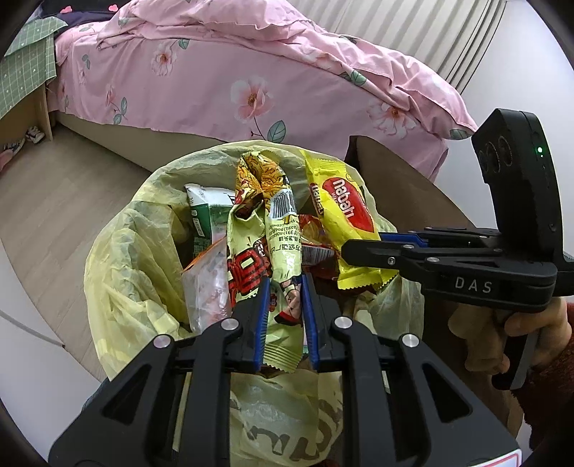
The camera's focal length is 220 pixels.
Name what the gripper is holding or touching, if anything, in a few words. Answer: a crumpled yellow wrapper
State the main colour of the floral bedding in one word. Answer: Pink
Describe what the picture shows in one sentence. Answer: A black gripper with blue-edged fingers is over a bin lined with a pale yellow bag and filled with crumpled wrappers, while a hand holds another black device labelled UMI or similar next to a yellow wrapper, with a bed covered in pink floral fabric behind.
Point (259,129) or the crinkly yellow bin liner at (118,259), farther from camera? Answer: point (259,129)
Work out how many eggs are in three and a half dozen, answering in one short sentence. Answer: There are 42 eggs in three and a half dozen.
